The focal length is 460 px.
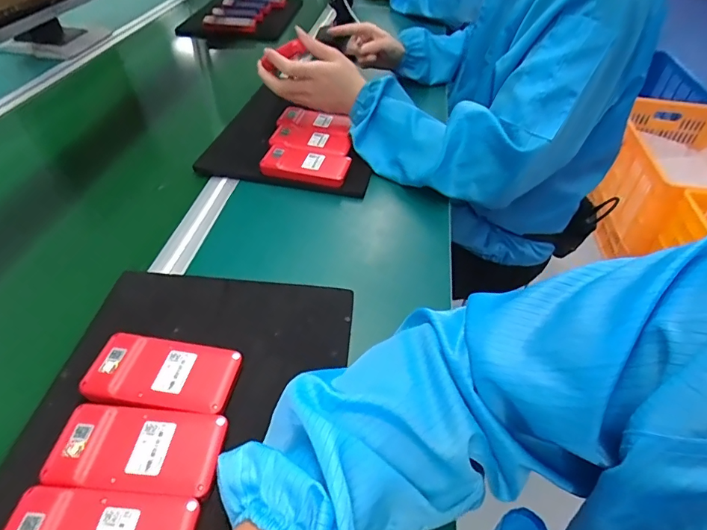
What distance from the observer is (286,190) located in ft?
2.088

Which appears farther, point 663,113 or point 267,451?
point 663,113

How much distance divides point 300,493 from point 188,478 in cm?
12.3

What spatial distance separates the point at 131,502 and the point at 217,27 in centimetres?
108.1

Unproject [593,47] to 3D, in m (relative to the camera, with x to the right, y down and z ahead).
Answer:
(0.272, -0.247, 0.518)

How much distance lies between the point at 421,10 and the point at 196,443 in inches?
49.34

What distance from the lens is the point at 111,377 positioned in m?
0.378

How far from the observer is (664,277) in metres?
0.243

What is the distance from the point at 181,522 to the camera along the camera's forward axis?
307 mm

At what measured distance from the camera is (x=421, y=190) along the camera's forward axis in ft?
2.095

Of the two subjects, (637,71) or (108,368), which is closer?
(108,368)

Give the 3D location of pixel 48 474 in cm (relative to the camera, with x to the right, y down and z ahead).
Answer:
(-21.4, 14.7, 32.1)

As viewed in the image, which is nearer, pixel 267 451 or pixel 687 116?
pixel 267 451

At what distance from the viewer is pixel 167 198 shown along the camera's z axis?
166.6 cm

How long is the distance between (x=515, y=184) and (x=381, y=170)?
0.622 ft

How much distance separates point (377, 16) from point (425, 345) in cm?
128.5

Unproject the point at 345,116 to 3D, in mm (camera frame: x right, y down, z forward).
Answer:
(-12, -232, 710)

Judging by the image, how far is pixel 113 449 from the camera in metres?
0.337

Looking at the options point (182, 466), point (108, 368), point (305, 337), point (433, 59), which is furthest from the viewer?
point (433, 59)

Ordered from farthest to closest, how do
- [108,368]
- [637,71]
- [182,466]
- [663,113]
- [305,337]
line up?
[663,113] → [637,71] → [305,337] → [108,368] → [182,466]

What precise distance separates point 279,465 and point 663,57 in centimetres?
281.1

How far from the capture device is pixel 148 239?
5.533 feet

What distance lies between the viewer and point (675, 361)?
0.227m
